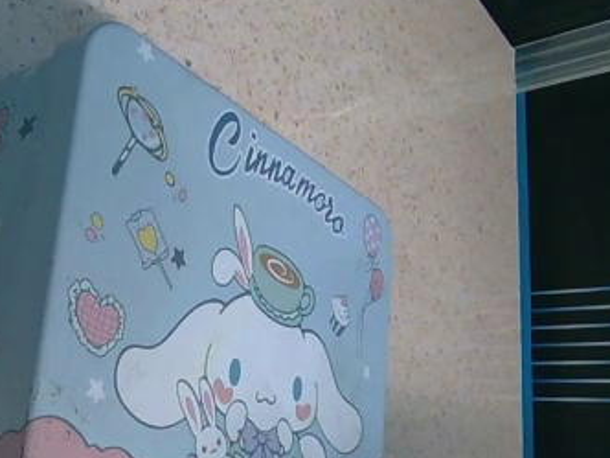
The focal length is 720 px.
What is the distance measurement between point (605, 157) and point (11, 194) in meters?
0.732

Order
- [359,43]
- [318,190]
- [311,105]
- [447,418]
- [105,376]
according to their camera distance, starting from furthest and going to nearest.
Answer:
[447,418] → [359,43] → [311,105] → [318,190] → [105,376]

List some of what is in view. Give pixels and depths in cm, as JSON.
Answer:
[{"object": "tin", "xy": [157, 282], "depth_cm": 18.7}]

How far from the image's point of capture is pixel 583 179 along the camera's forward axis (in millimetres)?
805

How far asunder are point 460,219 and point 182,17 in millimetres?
346

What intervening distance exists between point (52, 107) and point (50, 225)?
34 mm

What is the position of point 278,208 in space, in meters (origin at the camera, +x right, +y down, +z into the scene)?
(-0.009, -0.006, 0.241)

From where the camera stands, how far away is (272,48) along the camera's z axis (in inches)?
15.64

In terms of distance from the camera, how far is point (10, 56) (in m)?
0.246

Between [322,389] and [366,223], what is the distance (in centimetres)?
7.4

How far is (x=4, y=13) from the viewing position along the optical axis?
0.808 feet

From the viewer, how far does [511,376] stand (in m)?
0.687

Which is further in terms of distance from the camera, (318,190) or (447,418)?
(447,418)

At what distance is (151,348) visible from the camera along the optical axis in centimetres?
18.2

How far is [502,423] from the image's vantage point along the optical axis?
648 mm

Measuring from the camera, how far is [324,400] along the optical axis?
0.252 metres

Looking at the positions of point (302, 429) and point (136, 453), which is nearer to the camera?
point (136, 453)

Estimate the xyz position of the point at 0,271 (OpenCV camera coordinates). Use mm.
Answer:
(-76, 10, 170)
